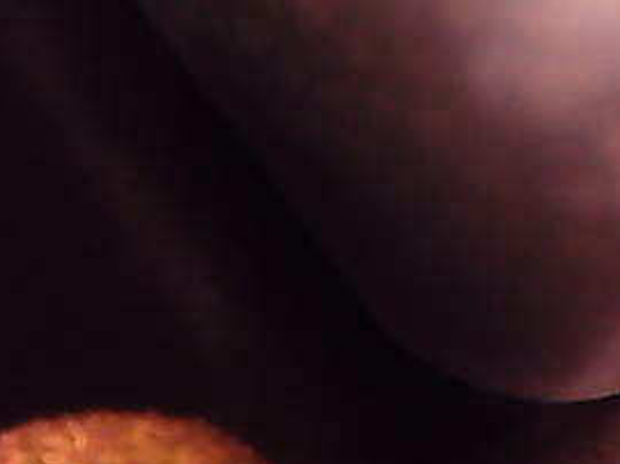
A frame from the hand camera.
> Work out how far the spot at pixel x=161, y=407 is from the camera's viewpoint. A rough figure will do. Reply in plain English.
139 millimeters or so.
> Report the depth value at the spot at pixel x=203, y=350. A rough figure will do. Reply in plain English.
Looks like 144 millimeters.
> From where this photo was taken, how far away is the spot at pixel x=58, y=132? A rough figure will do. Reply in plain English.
It's about 156 millimeters away.
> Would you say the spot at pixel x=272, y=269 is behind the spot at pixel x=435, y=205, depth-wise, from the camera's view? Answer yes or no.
yes
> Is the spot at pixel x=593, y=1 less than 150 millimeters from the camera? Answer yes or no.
yes
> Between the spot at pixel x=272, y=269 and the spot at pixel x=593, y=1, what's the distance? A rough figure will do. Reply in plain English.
approx 74 millimeters
